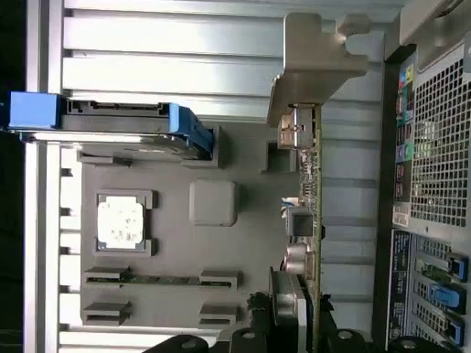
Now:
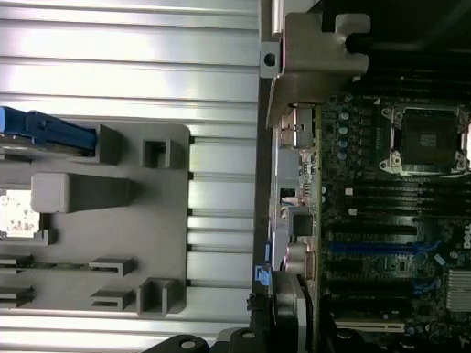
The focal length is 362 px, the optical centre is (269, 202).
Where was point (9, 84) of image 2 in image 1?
[106, 81]
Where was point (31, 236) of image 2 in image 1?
[133, 247]
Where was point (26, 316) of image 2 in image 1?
[120, 334]
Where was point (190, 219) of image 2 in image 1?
hidden
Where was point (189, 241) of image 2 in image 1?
hidden
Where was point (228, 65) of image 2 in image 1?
hidden
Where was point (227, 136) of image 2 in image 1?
[343, 138]
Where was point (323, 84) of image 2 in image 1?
on the gripper
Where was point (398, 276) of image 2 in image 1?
out of view
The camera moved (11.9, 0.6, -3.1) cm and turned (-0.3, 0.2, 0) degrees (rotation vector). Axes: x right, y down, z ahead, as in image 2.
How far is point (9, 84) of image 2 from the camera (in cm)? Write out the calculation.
Match in image 1: (106, 81)
Lens distortion: small
Corrected for the turn = (106, 81) rotated by (0.3, -0.2, 0) degrees = (104, 79)
Shift in x = 104 − 9 = 95 px
Pixels from centre = 104 − 269 = -165 px
Depth = (focal length × move right − pixels from centre × move ahead) / shift = (362 × 11.9 − (-165) × (-3.1)) / 95 = (4307.8 − 511.5) / 95 = 3796.3 / 95 = 40.0 cm
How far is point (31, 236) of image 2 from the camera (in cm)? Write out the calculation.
Match in image 1: (133, 247)
Lens distortion: small
Corrected for the turn = (133, 247) rotated by (0.3, -0.2, 0) degrees = (132, 245)
Shift in x = 132 − 31 = 101 px
Pixels from centre = 132 − 269 = -137 px
Depth = (focal length × move right − pixels from centre × move ahead) / shift = (362 × 11.9 − (-137) × (-3.1)) / 101 = (4307.8 − 424.7) / 101 = 3883.1 / 101 = 38.4 cm
